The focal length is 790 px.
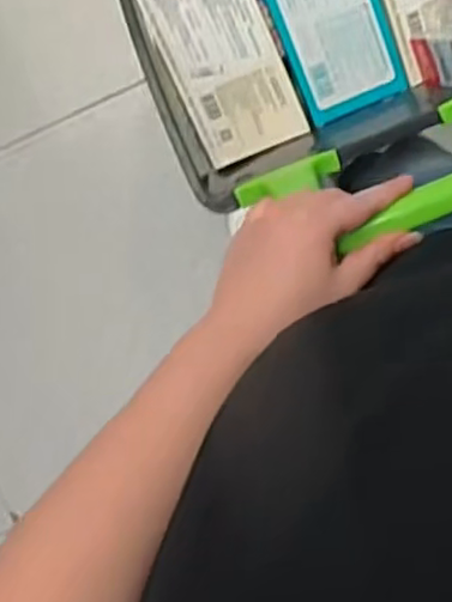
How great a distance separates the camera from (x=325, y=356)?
1.290 ft

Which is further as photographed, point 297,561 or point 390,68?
point 390,68

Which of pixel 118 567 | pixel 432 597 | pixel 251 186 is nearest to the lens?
pixel 432 597

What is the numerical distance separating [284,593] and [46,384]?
1.172m

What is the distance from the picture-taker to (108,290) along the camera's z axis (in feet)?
4.778

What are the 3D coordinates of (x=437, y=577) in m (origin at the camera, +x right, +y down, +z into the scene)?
(0.087, 0.111, 0.334)

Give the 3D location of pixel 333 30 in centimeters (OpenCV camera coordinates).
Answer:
(11.2, -28.5, 79.3)

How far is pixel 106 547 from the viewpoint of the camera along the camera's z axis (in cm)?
41.3

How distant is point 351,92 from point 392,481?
0.567 meters

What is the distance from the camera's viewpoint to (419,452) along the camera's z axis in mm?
353

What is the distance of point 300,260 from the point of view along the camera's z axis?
49.5 centimetres

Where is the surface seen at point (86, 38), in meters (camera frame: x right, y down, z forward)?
(-0.233, -0.443, 1.317)

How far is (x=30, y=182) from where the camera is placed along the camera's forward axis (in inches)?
53.90

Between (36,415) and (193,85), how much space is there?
0.813 metres

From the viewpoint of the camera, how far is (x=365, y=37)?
31.45 inches

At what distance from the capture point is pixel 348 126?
842mm

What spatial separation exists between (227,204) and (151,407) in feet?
1.086

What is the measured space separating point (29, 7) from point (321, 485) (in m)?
1.155

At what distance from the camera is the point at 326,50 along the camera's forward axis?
802 mm

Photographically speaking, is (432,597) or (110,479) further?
(110,479)

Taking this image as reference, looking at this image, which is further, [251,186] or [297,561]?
[251,186]

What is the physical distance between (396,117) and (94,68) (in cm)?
67.6

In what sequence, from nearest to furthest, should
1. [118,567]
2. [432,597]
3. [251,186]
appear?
[432,597] → [118,567] → [251,186]
